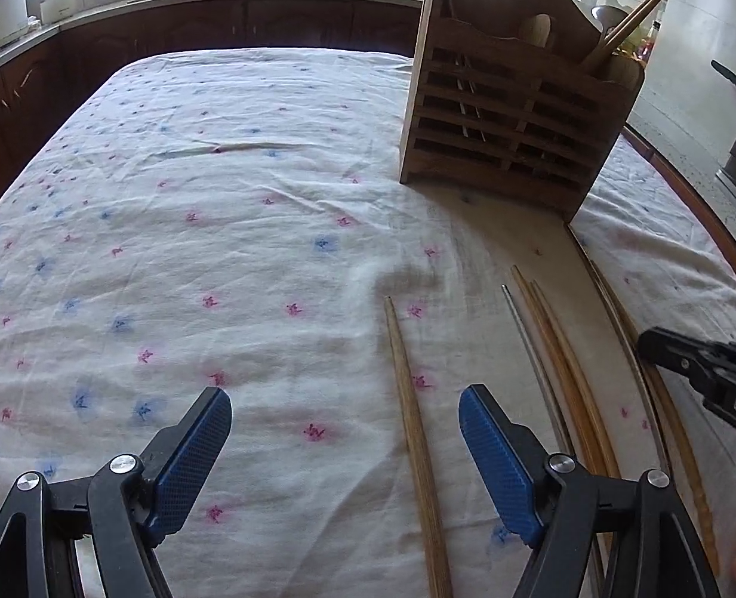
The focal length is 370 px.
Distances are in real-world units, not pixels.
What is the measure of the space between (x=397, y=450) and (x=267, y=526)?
0.055m

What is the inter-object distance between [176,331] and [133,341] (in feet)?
0.070

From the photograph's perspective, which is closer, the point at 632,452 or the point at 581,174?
the point at 632,452

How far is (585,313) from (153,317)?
232 mm

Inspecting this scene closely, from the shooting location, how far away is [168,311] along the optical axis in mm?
149

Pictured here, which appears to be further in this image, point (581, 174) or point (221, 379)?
point (581, 174)

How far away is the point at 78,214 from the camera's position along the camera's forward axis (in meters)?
0.176

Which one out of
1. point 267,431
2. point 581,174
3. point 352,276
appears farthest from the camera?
point 581,174

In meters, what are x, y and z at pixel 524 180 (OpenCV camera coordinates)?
(0.110, -0.082, 0.232)

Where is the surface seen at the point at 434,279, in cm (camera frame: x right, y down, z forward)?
(3.4, -1.0, 18.8)

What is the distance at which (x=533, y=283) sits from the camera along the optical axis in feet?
0.650

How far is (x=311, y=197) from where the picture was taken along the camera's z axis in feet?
0.695

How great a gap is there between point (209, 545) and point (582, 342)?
0.199 m

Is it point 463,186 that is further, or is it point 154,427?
point 463,186

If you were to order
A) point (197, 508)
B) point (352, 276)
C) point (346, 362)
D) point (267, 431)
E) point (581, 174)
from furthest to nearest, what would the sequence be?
1. point (581, 174)
2. point (352, 276)
3. point (346, 362)
4. point (267, 431)
5. point (197, 508)

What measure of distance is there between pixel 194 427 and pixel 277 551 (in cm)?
5.4

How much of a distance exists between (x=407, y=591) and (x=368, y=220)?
7.13 inches

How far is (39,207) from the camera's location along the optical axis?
0.176 m

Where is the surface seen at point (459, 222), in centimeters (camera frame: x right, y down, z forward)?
(5.8, -4.7, 22.2)

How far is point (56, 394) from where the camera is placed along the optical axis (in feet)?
0.366

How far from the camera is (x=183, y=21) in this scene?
0.828m

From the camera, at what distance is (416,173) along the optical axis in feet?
0.779

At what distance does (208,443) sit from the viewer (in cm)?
9.2
